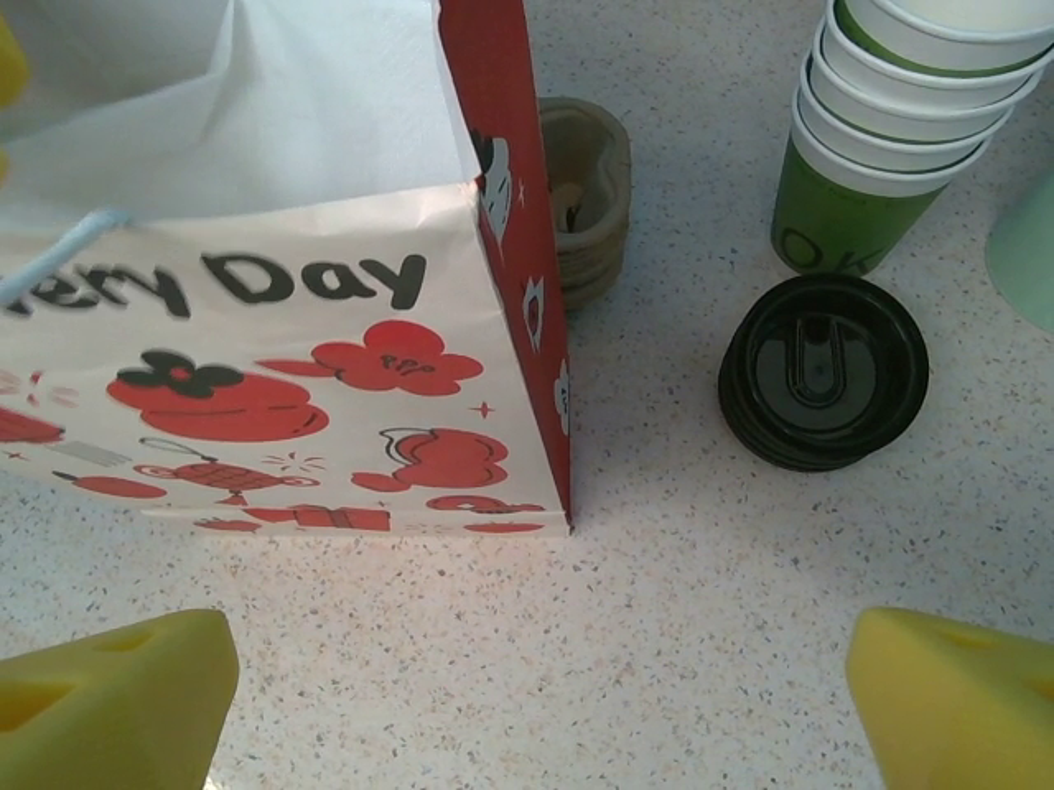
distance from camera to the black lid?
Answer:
Depth: 319 mm.
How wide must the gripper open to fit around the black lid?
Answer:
Looks like 89 mm.
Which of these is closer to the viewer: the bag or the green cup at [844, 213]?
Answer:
I'd say the bag.
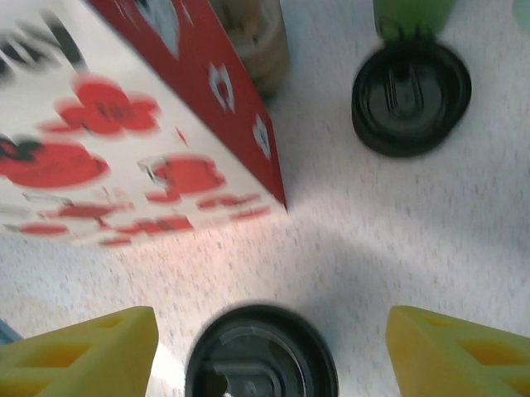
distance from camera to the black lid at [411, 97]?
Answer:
Depth: 271 mm.
